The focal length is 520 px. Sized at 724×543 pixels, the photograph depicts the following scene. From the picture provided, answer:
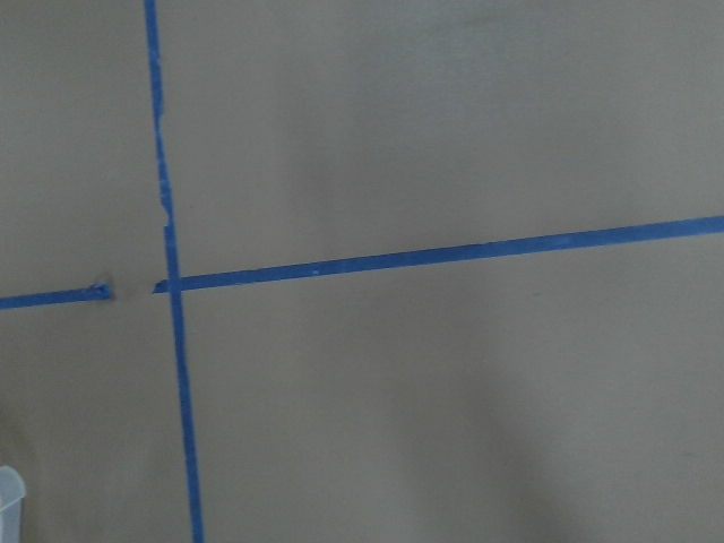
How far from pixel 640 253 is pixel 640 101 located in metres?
0.096

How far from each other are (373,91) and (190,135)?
14.2 centimetres

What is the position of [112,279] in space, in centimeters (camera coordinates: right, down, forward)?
(-19.6, 0.8, 40.8)

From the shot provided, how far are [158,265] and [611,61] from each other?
345mm

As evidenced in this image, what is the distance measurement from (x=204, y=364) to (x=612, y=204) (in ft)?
1.001

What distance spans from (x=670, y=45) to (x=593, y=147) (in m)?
0.076

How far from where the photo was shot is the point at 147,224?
40.1 centimetres

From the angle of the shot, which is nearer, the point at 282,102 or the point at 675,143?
the point at 675,143

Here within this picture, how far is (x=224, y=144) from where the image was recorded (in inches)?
15.23

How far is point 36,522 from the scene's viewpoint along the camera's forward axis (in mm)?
424

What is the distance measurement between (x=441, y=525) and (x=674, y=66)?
0.333 m

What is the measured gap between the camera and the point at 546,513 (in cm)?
34.1

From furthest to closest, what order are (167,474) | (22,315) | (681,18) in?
1. (22,315)
2. (167,474)
3. (681,18)

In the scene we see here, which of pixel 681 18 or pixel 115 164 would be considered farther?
pixel 115 164

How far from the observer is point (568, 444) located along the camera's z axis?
33.8 cm

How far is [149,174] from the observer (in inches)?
15.78

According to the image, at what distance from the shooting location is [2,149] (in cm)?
43.0

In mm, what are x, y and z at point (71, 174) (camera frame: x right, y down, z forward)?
(-232, -76, 416)

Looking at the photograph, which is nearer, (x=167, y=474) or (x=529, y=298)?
(x=529, y=298)

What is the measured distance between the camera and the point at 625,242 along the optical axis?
12.98 inches

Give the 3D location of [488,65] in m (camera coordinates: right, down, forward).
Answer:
(0.082, -0.136, 0.346)

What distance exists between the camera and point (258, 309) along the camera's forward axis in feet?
1.254

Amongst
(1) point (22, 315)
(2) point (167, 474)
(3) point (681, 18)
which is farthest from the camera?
(1) point (22, 315)
